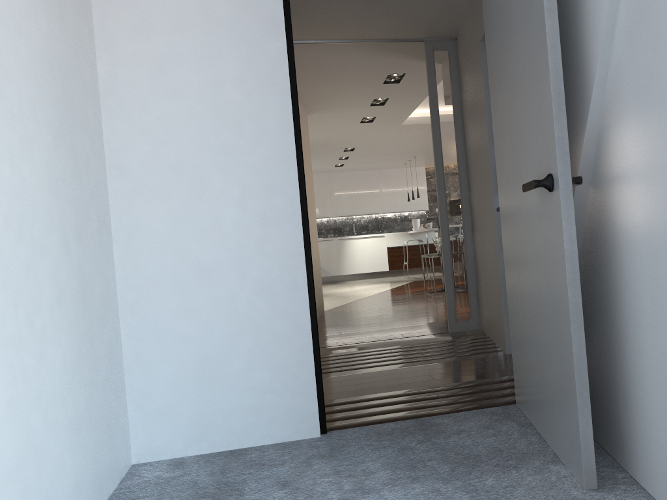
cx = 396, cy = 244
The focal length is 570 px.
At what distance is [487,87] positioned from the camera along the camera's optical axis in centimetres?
382

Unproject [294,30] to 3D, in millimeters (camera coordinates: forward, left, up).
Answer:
(4410, 787, 1648)

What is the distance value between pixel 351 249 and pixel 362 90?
267 inches

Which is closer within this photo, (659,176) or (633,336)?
(659,176)

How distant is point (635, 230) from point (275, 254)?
4.76ft

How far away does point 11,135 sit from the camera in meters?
1.52

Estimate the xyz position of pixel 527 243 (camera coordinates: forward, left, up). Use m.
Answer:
(2.22, -0.51, 0.00)

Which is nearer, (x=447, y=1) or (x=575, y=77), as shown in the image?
(x=575, y=77)

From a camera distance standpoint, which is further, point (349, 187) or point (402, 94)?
point (349, 187)

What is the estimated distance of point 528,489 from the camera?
71.2 inches

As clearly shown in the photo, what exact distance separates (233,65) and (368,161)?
371 inches

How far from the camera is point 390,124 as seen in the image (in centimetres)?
825

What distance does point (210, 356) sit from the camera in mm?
2399

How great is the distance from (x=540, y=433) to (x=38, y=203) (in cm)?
193

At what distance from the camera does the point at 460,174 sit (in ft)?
16.1

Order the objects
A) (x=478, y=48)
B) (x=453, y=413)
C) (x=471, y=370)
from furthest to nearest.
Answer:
(x=478, y=48) > (x=471, y=370) > (x=453, y=413)

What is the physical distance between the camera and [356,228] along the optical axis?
44.4 feet

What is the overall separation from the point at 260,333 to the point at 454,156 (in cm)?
293

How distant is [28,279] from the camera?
1546 mm

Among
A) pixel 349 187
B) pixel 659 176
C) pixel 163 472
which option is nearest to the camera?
pixel 659 176

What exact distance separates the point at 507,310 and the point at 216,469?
221 centimetres

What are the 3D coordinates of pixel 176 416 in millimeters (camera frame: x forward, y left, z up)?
(2371, 913, -712)

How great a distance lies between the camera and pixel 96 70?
232 cm
